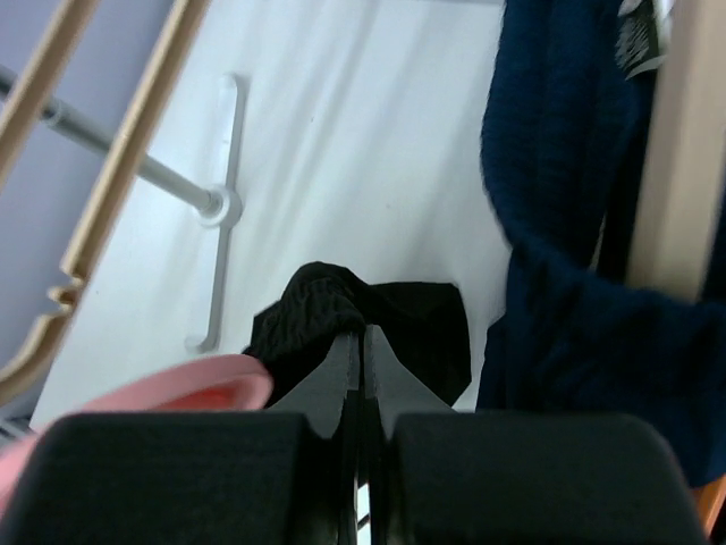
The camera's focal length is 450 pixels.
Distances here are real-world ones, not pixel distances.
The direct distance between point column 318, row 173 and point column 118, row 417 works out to 55.0cm.
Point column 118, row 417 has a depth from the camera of 3.4cm.
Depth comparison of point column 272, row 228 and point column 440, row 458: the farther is point column 272, row 228.
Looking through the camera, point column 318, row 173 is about 56.3cm away.
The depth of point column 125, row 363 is 59.0cm.
